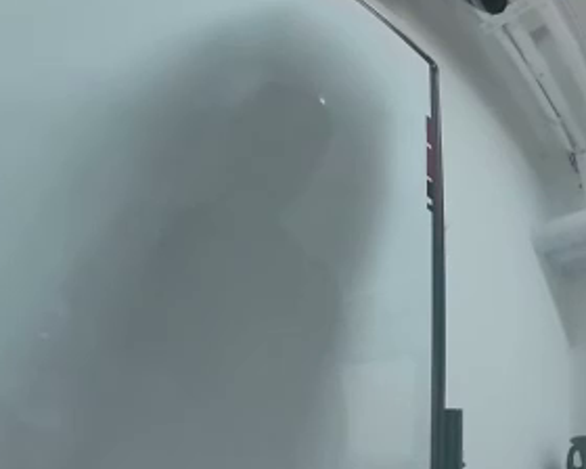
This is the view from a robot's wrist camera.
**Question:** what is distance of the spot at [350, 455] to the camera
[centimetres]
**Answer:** Approx. 20.2 centimetres

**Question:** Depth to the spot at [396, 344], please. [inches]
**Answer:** Approx. 10.4 inches

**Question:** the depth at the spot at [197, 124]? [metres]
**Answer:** Approx. 0.259 metres

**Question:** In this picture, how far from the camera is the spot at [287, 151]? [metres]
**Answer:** Approx. 0.289 metres

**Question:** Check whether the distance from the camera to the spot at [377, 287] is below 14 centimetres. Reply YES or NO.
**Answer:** NO

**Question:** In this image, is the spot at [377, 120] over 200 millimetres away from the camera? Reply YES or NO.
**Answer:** YES

